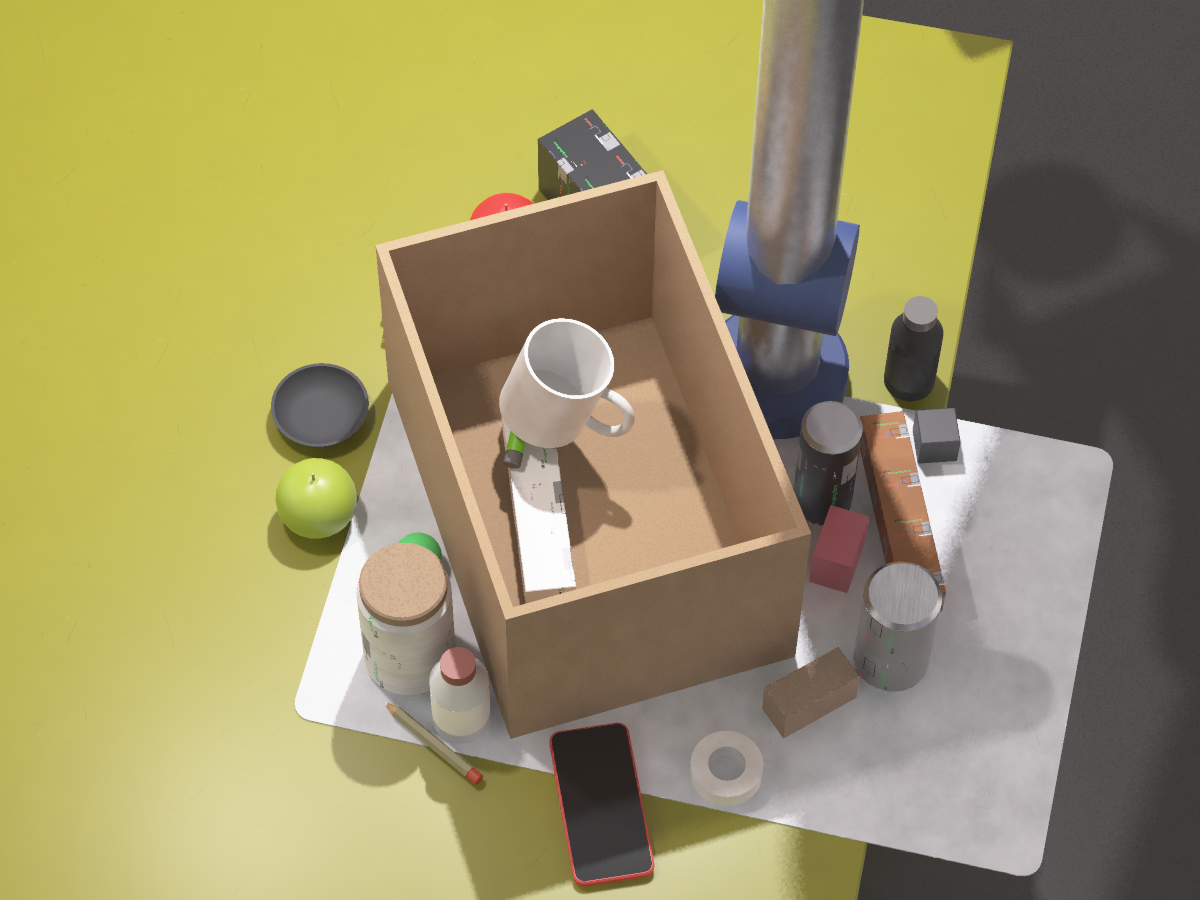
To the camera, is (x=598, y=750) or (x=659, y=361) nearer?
(x=598, y=750)

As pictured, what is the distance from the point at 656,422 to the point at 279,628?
392 millimetres

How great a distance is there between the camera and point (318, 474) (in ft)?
9.328

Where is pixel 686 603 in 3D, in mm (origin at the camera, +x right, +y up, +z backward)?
(71, -126, -2673)

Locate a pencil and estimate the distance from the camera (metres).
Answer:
(435, 744), 2.770 metres

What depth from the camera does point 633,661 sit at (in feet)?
8.967

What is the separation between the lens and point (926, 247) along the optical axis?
3050 mm

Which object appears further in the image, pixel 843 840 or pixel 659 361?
pixel 659 361

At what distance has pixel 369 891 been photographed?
8.903ft

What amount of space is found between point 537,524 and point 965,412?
3.340 ft

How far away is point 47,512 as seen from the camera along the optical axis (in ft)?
9.505

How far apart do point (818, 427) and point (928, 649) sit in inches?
8.35

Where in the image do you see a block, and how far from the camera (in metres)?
(838, 549), 2.827 metres

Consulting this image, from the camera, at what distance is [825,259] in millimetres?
2759

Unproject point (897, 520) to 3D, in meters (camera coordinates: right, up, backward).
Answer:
(0.262, -0.062, -2.853)

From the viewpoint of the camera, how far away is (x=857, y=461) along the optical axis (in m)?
2.826

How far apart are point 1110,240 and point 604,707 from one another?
1318mm

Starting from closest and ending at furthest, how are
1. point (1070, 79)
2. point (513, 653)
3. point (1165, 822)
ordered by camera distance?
point (513, 653)
point (1165, 822)
point (1070, 79)

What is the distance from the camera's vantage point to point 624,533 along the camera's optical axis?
2.885 m
